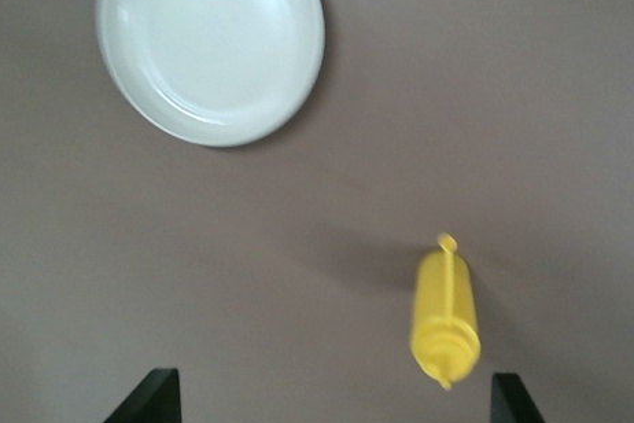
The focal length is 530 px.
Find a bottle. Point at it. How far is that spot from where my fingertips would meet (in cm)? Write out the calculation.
Where the fingertips would meet: pixel (340, 384), depth ≈ 16.4 cm
Bottle: pixel (443, 319), depth ≈ 37.5 cm
Ahead = object depth - fingertip depth = 37.5 - 16.4 = 21.1 cm
Right of the fingertips ≈ 5.9 cm
Down from the fingertips ≈ 3.1 cm
Total distance = sqrt(ahead^2 + right^2 + down^2) = sqrt(21.1^2 + 5.9^2 + 3.1^2) = 22.1 cm
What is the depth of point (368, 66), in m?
0.469
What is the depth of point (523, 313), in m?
0.505
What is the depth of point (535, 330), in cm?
50.7
